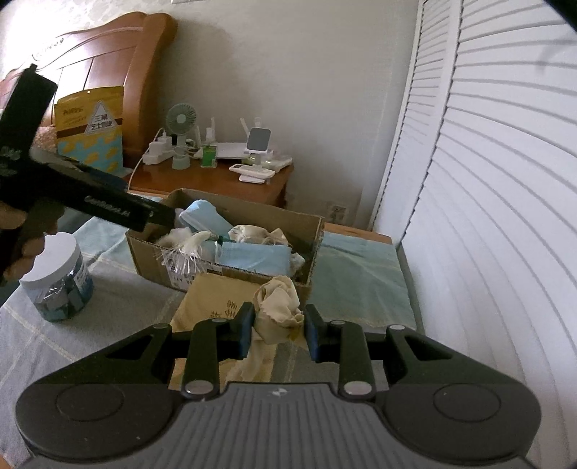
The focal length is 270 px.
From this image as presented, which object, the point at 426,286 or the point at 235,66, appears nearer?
the point at 426,286

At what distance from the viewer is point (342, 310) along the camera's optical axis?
31.7cm

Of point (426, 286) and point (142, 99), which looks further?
point (142, 99)

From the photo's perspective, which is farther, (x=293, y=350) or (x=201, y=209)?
(x=201, y=209)

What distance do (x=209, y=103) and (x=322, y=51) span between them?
45.2 centimetres

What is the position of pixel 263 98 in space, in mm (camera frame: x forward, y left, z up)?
(843, 59, 524)

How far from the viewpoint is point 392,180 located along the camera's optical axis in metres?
0.78

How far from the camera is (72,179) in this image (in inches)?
5.13

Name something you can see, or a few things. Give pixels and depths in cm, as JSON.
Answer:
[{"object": "white-lidded jar", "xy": [58, 278], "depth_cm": 22.1}, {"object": "yellow cloth", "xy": [213, 303], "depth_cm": 23.0}, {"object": "crumpled cream cloth", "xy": [280, 307], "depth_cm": 13.3}]

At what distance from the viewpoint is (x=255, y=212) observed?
37.6 cm

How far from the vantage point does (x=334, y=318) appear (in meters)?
0.30

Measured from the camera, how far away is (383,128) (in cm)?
80.6

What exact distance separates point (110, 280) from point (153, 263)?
8.4 centimetres

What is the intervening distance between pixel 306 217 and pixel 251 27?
2.665ft

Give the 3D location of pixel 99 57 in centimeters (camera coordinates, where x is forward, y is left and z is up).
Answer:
(69.2, 73.6, 77.4)

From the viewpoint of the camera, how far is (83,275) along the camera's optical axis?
0.27 metres

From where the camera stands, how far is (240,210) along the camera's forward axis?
380 millimetres

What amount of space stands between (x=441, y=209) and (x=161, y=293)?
1.308 ft
